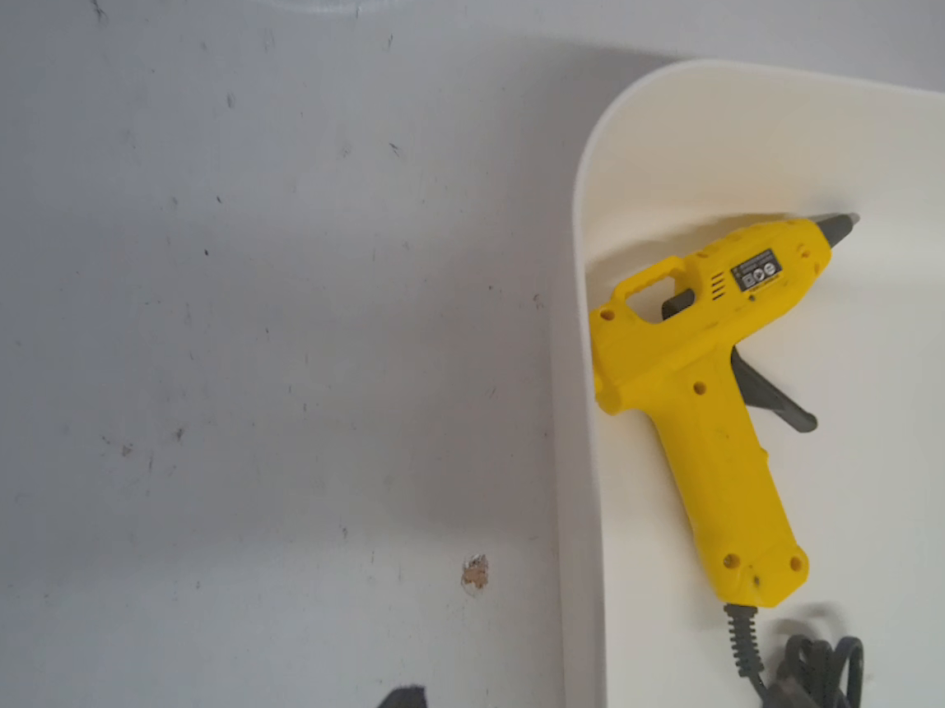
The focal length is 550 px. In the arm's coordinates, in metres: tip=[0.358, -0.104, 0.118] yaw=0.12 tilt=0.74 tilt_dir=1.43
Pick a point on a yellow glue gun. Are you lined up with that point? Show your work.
Yellow glue gun: pixel (671, 368)
Where the gripper would land if it went straight down: (473, 592)
Offset right in the picture ≈ 0.064 m
Offset up in the picture ≈ 0.071 m
Picture right, in the arm's axes = (cos(yaw), sin(yaw)) = (cos(0.12), sin(0.12)) = (0.993, 0.120)
Picture up, in the arm's axes = (-sin(yaw), cos(yaw)) = (-0.120, 0.993)
Move = offset right × picture right + offset up × picture up = 0.064 × (0.993, 0.120) + 0.071 × (-0.120, 0.993) = (0.055, 0.078) m
New position = tip + move = (0.358, -0.104) + (0.055, 0.078) = (0.413, -0.026) m
Distance to move = √(0.055² + 0.078²) = 0.095 m
Lined up (within 0.02 m)? 0.095 ≥ 0.02, so no
